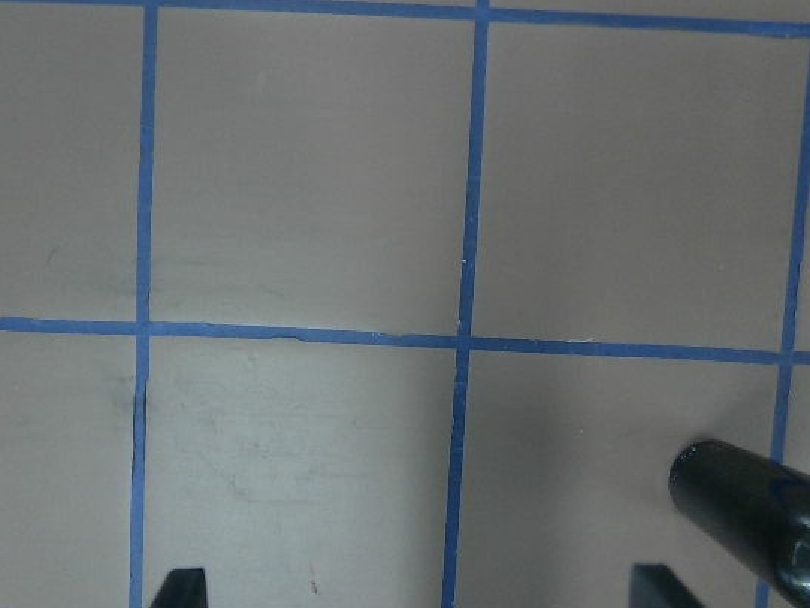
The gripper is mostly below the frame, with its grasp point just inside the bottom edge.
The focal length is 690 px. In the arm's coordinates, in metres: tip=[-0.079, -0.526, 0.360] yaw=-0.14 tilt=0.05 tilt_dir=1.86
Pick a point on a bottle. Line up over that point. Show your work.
Bottle: at (768, 511)
Where the gripper would land: (386, 381)
Offset right in the image ≈ 0.219 m
Offset up in the image ≈ -0.063 m
Image right, in the arm's axes = (cos(yaw), sin(yaw)) = (cos(-0.14), sin(-0.14)) = (0.990, -0.140)
Image up, in the arm's axes = (-sin(yaw), cos(yaw)) = (0.140, 0.990)
Move = offset right × image right + offset up × image up = 0.219 × (0.990, -0.140) + (-0.063) × (0.140, 0.990) = (0.208, -0.093) m
New position = tip + move = (-0.079, -0.526) + (0.208, -0.093) = (0.129, -0.619) m
Distance to move = √(0.208² + (-0.093)²) = 0.228 m
Already lined up (within 0.02 m)? 0.228 ≥ 0.02, so no
